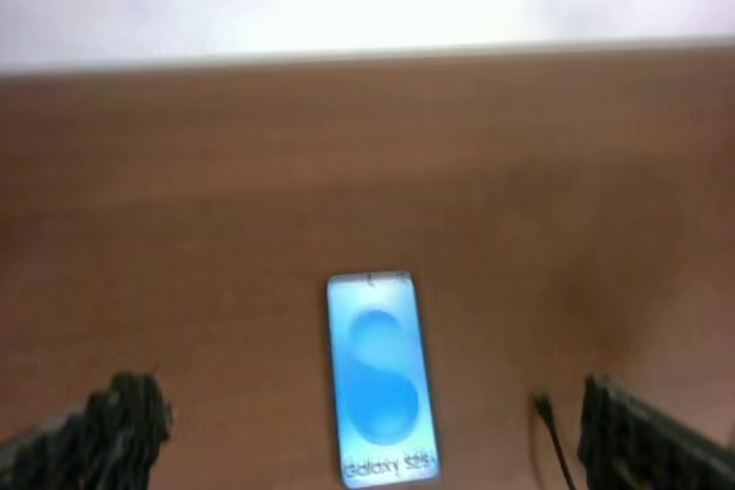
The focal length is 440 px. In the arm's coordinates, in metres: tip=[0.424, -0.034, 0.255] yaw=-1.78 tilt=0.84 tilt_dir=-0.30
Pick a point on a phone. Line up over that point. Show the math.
Phone: pixel (387, 441)
Where the gripper would land: (343, 417)
Error right in the picture: about 0.033 m
Error up in the picture: about -0.017 m
Picture right, in the arm's axes = (cos(yaw), sin(yaw)) = (cos(-1.78), sin(-1.78)) = (-0.208, -0.978)
Picture up, in the arm's axes = (-sin(yaw), cos(yaw)) = (0.978, -0.208)
Move = error right * picture right + error up * picture up = 0.033 * (-0.208, -0.978) + (-0.017) * (0.978, -0.208) = (-0.023, -0.029) m
Goal = tip + move = (0.424, -0.034) + (-0.023, -0.029) = (0.401, -0.063) m
Distance to move = sqrt((-0.023)^2 + (-0.029)^2) = 0.037 m
Lined up before moving (within 0.02 m)? 0.037 >= 0.02, so no
